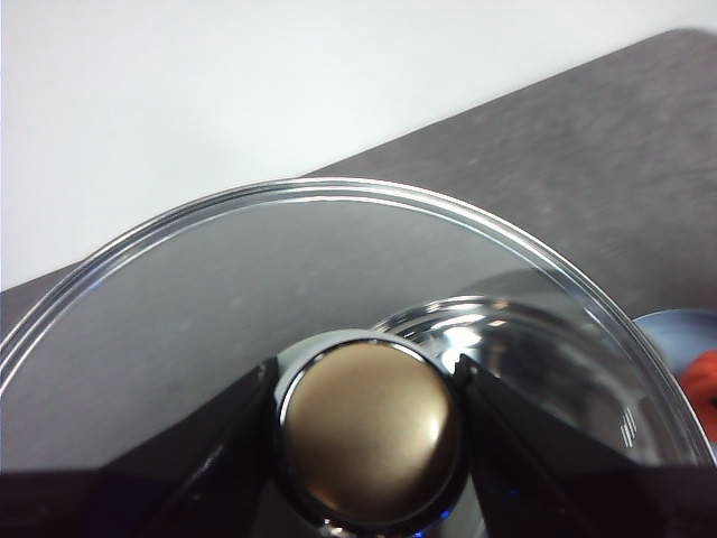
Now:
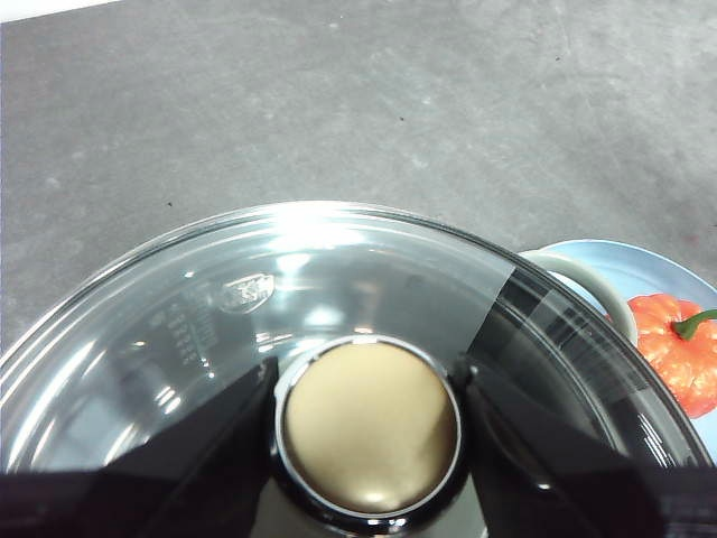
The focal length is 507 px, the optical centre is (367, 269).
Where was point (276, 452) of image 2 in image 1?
moved
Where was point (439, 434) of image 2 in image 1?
moved
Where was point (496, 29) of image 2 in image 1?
[606, 144]
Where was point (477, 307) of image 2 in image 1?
[557, 351]
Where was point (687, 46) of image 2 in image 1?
out of view
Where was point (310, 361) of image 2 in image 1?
moved
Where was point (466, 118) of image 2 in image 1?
[579, 219]
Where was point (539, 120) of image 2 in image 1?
[642, 215]
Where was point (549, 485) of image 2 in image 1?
on the gripper
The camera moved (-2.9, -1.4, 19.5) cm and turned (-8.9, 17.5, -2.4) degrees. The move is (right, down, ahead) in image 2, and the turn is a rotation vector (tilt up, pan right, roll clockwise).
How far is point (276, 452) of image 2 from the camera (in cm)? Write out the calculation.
In image 1: it moved, so can't triangulate
Depth: about 11.2 cm
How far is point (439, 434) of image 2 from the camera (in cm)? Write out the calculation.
In image 1: it moved, so can't triangulate
Depth: about 11.5 cm
